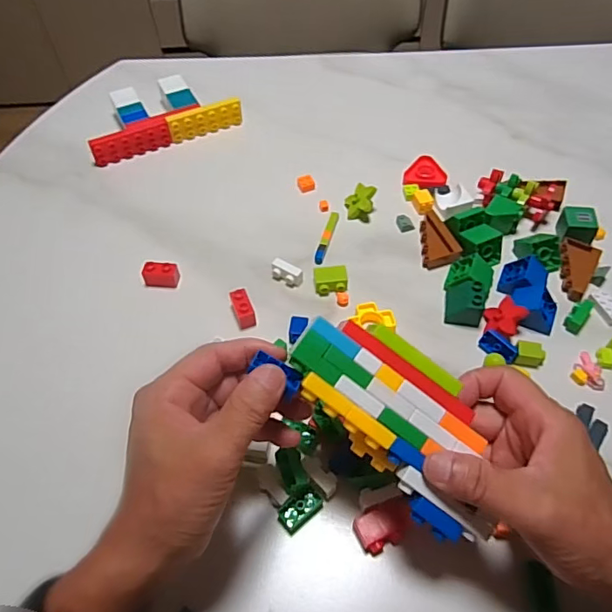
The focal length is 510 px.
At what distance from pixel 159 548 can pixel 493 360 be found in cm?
30.4

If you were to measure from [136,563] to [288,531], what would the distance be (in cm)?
13.7

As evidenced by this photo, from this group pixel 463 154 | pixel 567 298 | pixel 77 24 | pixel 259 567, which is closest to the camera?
pixel 259 567

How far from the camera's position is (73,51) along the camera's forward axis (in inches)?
74.32

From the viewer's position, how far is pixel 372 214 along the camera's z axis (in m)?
0.56

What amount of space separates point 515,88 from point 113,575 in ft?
2.26

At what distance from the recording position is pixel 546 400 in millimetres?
303

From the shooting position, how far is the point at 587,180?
58.0 centimetres

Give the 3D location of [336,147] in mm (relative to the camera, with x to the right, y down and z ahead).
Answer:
(38, -201, 646)

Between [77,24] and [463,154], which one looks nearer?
[463,154]

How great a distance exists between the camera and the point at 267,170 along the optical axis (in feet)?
2.02

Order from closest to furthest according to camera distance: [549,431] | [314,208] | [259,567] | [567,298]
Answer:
[549,431] < [259,567] < [567,298] < [314,208]

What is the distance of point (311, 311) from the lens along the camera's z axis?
483mm

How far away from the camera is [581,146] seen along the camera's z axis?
0.60 metres

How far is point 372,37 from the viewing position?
1089mm

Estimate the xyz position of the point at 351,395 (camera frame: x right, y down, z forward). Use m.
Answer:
(0.027, 0.052, 0.298)

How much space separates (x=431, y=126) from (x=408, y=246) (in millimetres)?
222

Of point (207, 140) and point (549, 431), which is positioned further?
point (207, 140)

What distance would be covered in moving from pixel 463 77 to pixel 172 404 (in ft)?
2.03

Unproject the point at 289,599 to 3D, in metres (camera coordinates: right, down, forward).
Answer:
(-0.012, 0.199, 0.344)

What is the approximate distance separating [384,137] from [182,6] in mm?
637

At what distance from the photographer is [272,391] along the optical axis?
0.29 m

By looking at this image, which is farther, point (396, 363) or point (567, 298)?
point (567, 298)
